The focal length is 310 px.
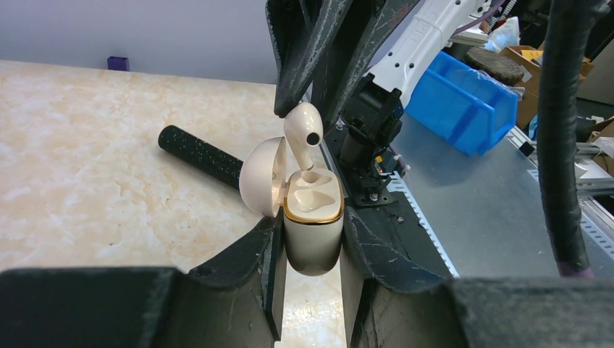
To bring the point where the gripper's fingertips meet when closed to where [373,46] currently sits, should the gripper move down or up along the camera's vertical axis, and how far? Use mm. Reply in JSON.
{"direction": "up", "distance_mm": 72}

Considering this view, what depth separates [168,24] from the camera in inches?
24.07

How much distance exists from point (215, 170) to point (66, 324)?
41.8 cm

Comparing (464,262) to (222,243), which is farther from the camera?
(464,262)

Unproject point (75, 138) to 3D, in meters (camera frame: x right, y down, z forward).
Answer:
(-0.337, -0.050, 0.441)

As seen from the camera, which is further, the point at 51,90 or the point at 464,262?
the point at 51,90

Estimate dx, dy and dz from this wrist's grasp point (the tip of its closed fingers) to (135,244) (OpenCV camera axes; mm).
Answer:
(-202, 62, 207)

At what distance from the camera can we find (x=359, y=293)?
0.223 ft

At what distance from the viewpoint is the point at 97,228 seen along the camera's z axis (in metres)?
0.36

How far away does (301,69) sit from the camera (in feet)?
0.40

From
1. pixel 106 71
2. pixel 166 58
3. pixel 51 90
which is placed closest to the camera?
pixel 51 90

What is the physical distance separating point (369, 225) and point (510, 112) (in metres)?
0.47

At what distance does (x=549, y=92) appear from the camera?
69 mm

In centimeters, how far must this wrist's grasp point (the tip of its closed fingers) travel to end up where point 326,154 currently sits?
40.7

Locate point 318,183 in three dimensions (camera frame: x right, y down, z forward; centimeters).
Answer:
(0.2, 0.4, 12.4)

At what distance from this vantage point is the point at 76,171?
0.41 meters

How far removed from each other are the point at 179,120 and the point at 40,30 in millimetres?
321

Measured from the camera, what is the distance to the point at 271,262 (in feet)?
0.29

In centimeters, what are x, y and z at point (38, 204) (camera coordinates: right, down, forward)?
(-31.8, 3.5, 36.0)

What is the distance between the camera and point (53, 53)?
1.941 feet

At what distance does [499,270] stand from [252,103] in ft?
1.67

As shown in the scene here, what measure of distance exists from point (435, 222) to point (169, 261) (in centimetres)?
39.0

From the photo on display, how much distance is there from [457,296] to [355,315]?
1.91 inches

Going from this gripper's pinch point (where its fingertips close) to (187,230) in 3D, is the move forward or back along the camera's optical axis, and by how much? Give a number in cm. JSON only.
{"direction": "forward", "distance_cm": 23.7}

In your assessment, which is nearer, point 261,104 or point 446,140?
point 261,104

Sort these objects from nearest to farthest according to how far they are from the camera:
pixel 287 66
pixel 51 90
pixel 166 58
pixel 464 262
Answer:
pixel 287 66 < pixel 464 262 < pixel 51 90 < pixel 166 58

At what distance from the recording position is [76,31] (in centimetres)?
57.8
